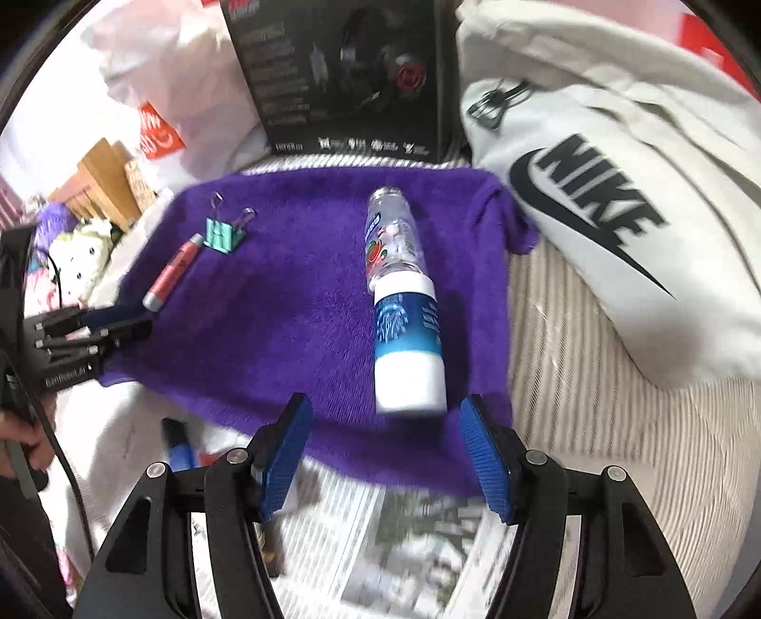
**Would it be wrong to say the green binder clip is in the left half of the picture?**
no

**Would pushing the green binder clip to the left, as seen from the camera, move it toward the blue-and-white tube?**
no

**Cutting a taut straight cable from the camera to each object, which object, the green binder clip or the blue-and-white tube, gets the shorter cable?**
the blue-and-white tube

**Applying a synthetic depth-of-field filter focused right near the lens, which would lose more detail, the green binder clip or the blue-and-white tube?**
the green binder clip

